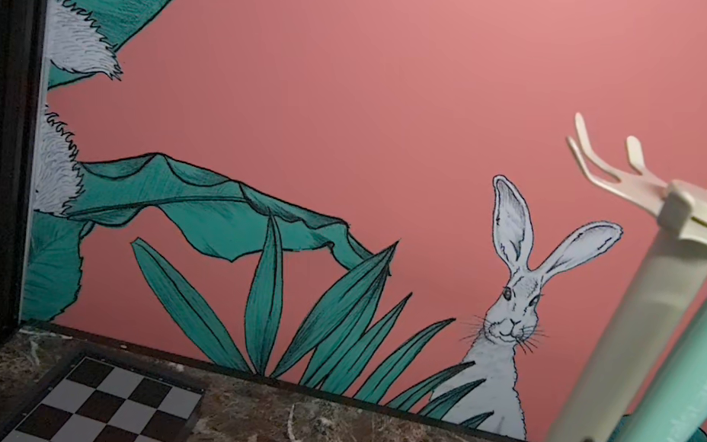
range the spot at pixel (x=404, y=56) to the beige rack at (x=703, y=217) (mm) ... 389
range the spot at pixel (x=491, y=30) to the spot at pixel (x=317, y=140) (mm) ... 202
range the spot at pixel (x=352, y=257) to the spot at pixel (x=58, y=164) (mm) ... 300
